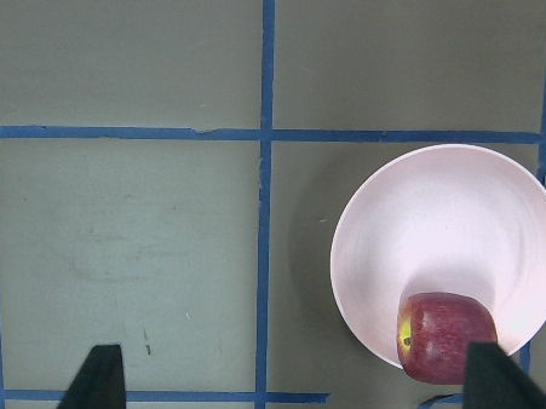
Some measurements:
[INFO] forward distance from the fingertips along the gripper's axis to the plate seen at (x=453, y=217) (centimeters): 33.7
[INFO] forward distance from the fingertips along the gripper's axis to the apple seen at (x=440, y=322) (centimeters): 26.3
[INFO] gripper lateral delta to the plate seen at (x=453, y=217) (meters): right: 0.155
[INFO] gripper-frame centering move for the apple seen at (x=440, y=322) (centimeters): right: 12.6 / down: 9.5
